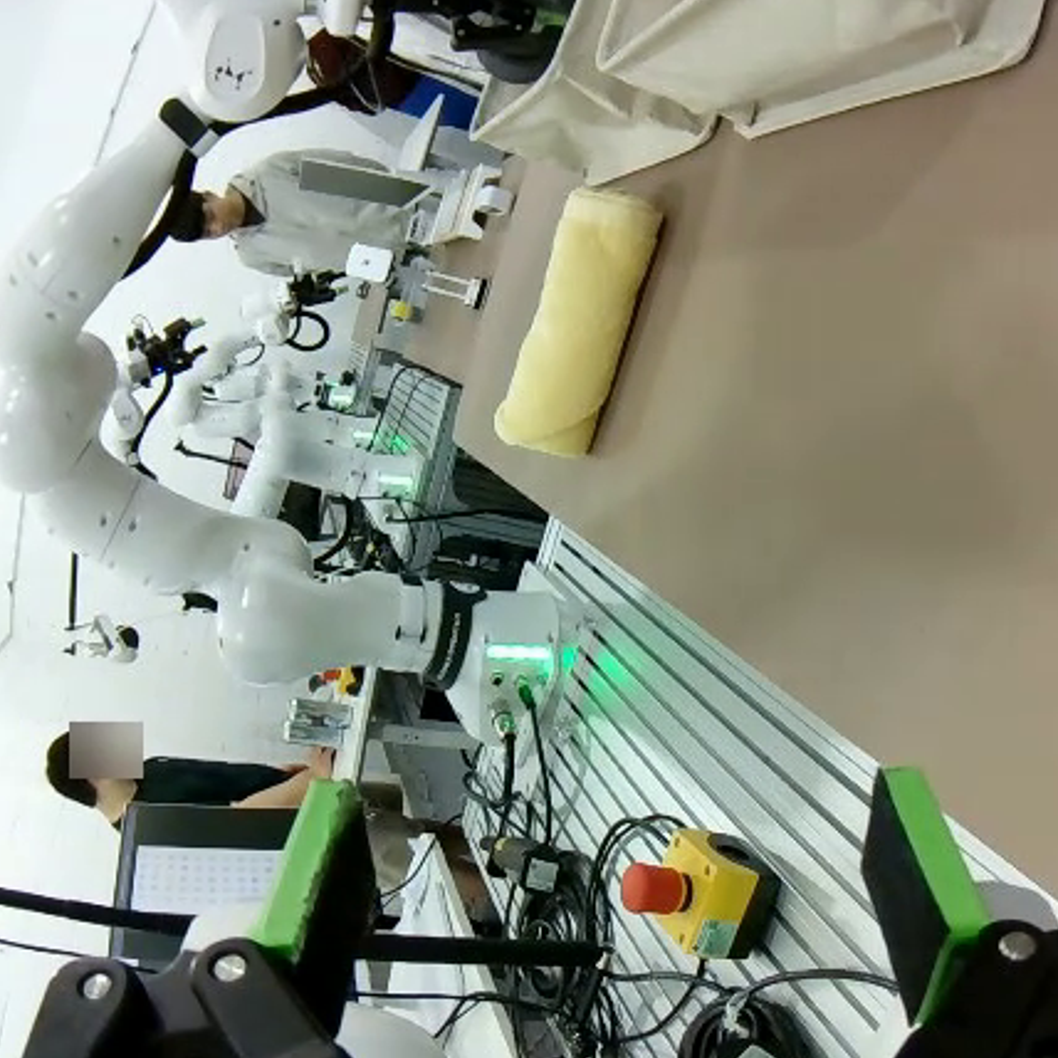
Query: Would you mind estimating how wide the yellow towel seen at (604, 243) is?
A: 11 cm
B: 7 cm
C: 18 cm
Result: B
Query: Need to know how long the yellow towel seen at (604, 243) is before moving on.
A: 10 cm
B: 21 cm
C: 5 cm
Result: B
